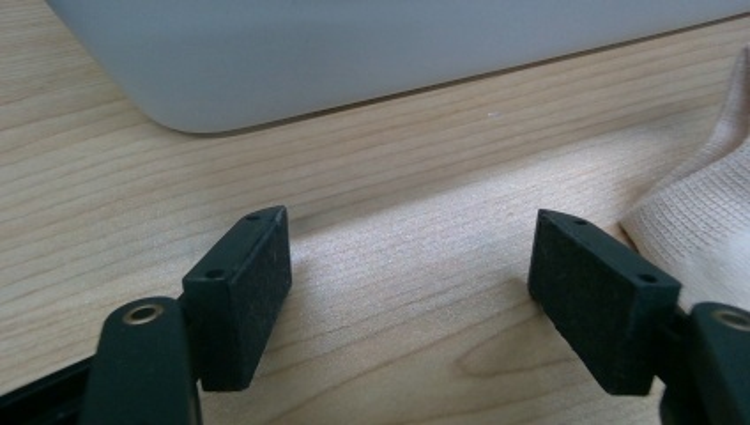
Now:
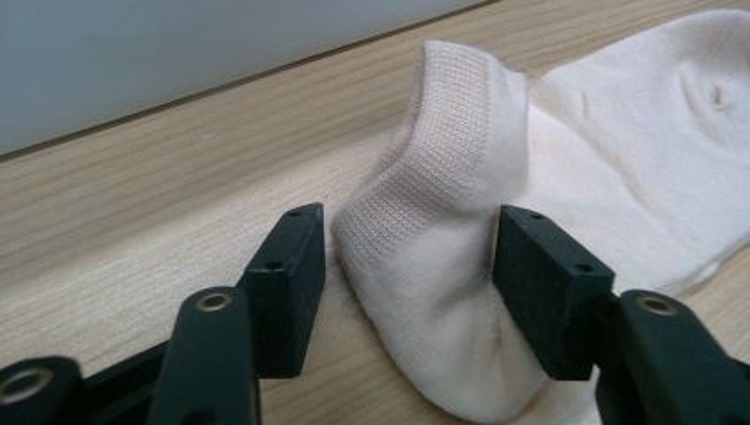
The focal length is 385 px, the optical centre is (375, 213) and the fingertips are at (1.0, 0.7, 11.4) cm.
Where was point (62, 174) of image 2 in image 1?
[371, 132]
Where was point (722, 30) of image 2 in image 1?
out of view
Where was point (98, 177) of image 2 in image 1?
[402, 138]
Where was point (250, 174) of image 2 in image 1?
[539, 153]
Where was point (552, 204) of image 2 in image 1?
out of view
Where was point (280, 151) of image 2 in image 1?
[565, 135]
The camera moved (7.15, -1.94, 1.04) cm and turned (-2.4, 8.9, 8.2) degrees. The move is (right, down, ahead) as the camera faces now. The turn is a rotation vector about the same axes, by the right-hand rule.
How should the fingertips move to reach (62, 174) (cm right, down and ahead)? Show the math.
In image 1: (371, 132)
Lens distortion: small
With the camera's turn undone = (371, 132) rotated by (2.4, -8.9, -8.2) degrees = (297, 119)
Disparity in x = 297 - 62 = 235 px
Pixels from centre = 297 - 375 = -78 px
Depth = (focal length · move right - pixels from centre · move ahead) / disparity = (385 · 7.15 - (-78) · 1.04) / 235 = (2752.75 - (-81.12)) / 235 = 2833.87 / 235 = 12.1 cm
Right of the camera = (x - centre x) · depth / focal length = (62 - 375) · 12.1 / 385 = -9.8 cm
Down from the camera = (y - centre y) · depth / focal length = (174 - 213) · 12.1 / 385 = -1.2 cm
From the fingertips = (right, down, depth) - fingertips = (-9.8, -1.2, 12.1) - (1.0, 0.7, 11.4) = (-10.8, -1.9, 0.7) cm
Between the fingers? no
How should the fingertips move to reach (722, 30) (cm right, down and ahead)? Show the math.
In image 1: out of view, so can't triangulate
Estimated depth ≈ 15.6 cm
Right of the camera = (x - centre x) · depth / focal length = (722 - 375) · 15.6 / 385 = 14.1 cm
Down from the camera = (y - centre y) · depth / focal length = (30 - 213) · 15.6 / 385 = -7.4 cm
From the fingertips = (right, down, depth) - fingertips = (14.1, -7.4, 15.6) - (1.0, 0.7, 11.4) = (13.1, -8.1, 4.2) cm
Between the fingers? no
